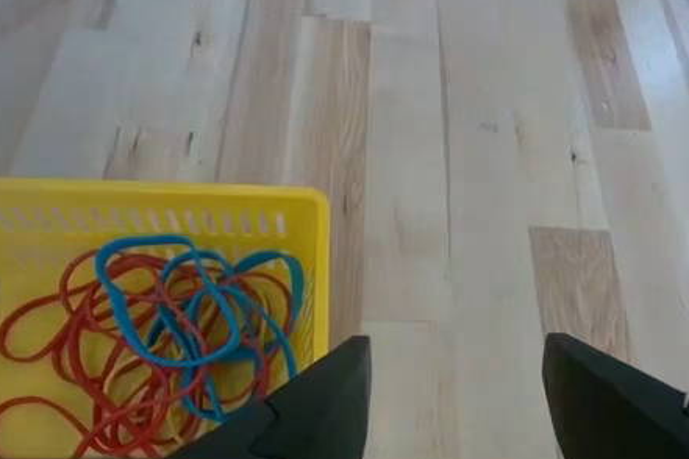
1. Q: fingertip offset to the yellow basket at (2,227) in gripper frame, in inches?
left 6.9 in; up 0.1 in; forward 3.7 in
